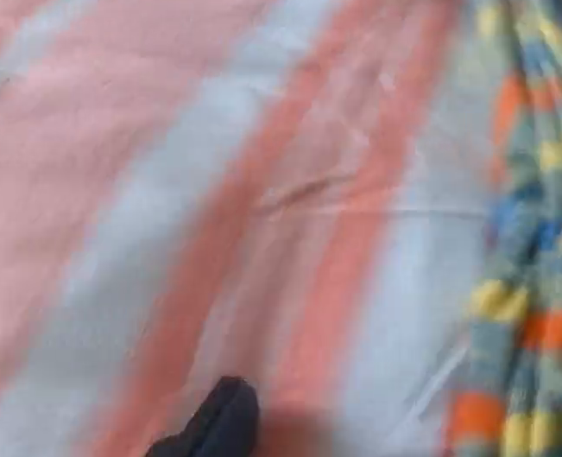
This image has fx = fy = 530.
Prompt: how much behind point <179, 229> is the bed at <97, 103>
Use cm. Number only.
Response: 3.5

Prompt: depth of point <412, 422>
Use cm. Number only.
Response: 10.7

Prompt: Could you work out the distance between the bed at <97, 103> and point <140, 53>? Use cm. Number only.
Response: 3.0

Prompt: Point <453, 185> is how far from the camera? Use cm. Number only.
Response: 14.9

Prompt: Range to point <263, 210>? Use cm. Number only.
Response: 14.7

